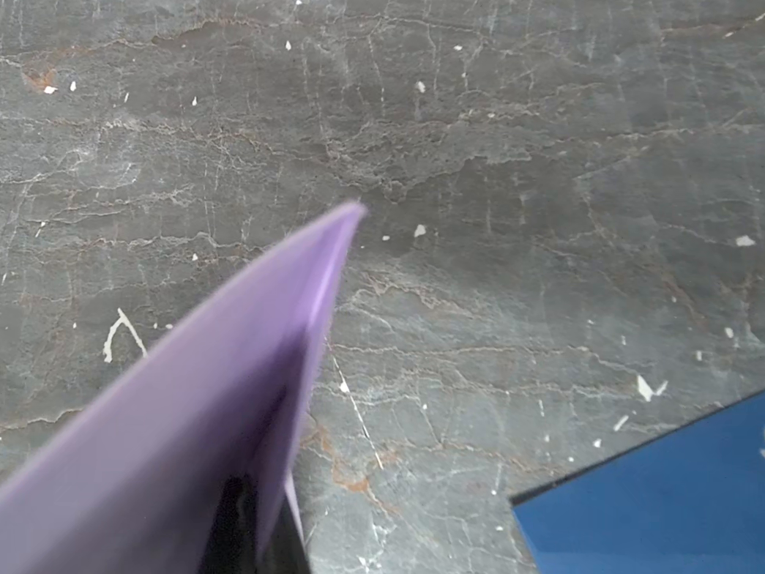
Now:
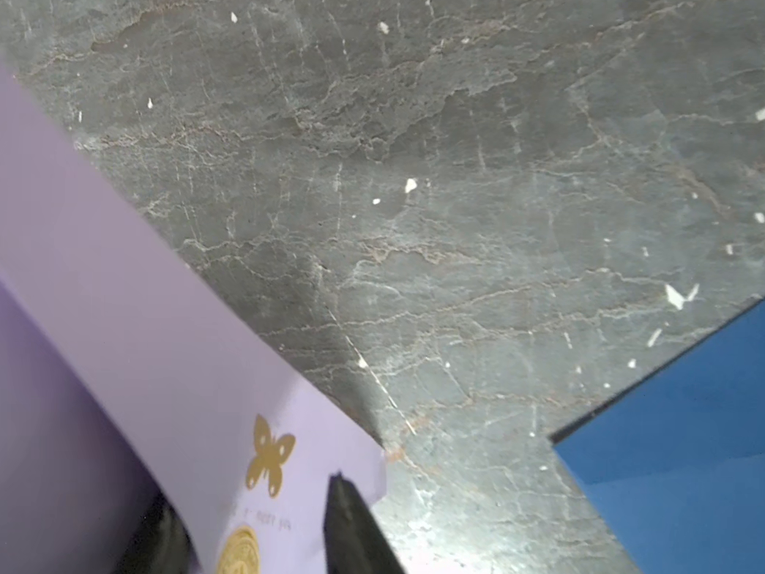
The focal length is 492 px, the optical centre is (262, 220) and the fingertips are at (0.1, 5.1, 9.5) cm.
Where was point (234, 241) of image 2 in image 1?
[245, 244]
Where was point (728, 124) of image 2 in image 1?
[711, 242]
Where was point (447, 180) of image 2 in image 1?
[454, 234]
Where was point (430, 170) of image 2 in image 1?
[440, 221]
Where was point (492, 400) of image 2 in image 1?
[461, 450]
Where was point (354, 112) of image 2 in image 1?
[381, 153]
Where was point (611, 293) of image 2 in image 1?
[587, 371]
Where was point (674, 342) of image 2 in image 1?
[638, 431]
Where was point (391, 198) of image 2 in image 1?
[399, 238]
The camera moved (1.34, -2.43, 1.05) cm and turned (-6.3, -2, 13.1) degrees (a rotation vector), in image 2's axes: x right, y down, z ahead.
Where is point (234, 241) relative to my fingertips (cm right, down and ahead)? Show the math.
Match in image 1: (245, 244)
Lens distortion: small
With the camera's turn undone = (245, 244) rotated by (6.3, 2, -13.1) degrees = (262, 192)
Disparity in y = 192 - 241 = -49 px
Pixels from centre = 192 - 220 = -28 px
Depth = (focal length × move down - pixels from centre × move ahead) / disparity = (492 × (-2.43) - (-28) × 1.05) / (-49) = (-1195.56 - (-29.4)) / (-49) = -1166.16 / (-49) = 23.8 cm
Right of the camera = (x - centre x) × depth / focal length = (234 - 262) × 23.8 / 492 = -1.4 cm
Down from the camera = (y - centre y) × depth / focal length = (241 - 220) × 23.8 / 492 = 1.0 cm
From the fingertips = (right, down, depth) - fingertips = (-1.4, 1.0, 23.8) - (0.1, 5.1, 9.5) = (-1.5, -4.1, 14.3) cm
Would the fingertips close on that exact spot? no
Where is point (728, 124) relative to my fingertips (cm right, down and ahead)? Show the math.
Match in image 1: (711, 242)
Lens distortion: small, but non-square pixels can throw off triangulation
Estimated depth ≈ 19.7 cm
Right of the camera ≈ 18.7 cm
Down from the camera ≈ -3.6 cm
From the fingertips = (right, down, depth) - fingertips = (18.7, -3.6, 19.7) - (0.1, 5.1, 9.5) = (18.6, -8.7, 10.2) cm
Would the fingertips close on that exact spot? no
